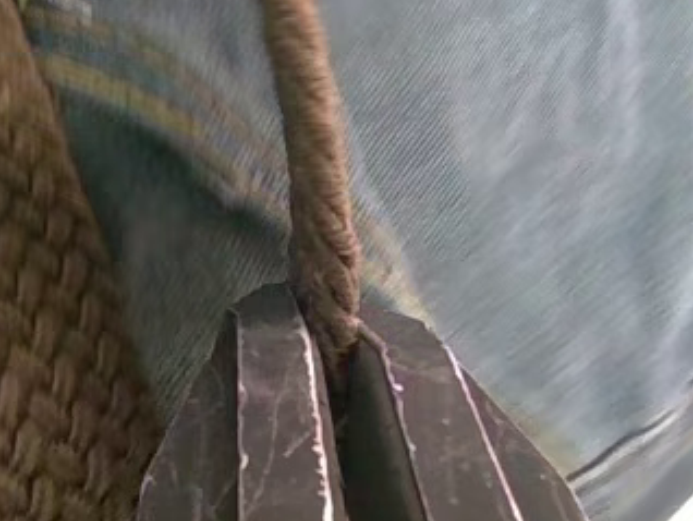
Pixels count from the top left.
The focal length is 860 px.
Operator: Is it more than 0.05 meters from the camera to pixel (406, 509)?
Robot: Yes.
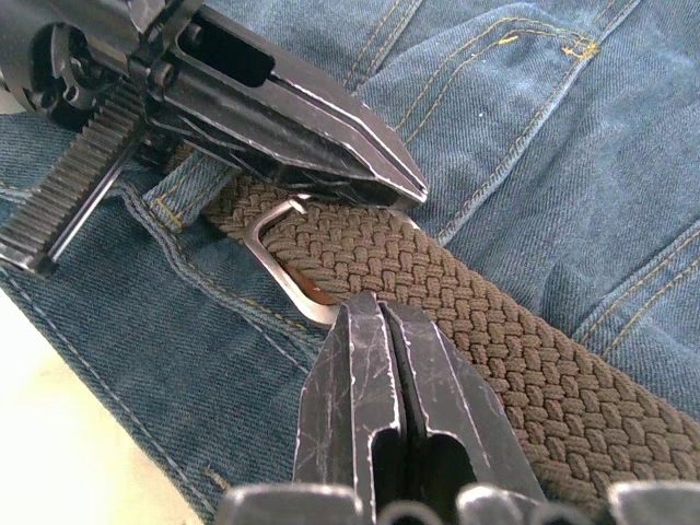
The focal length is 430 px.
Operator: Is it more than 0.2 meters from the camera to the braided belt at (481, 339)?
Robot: No.
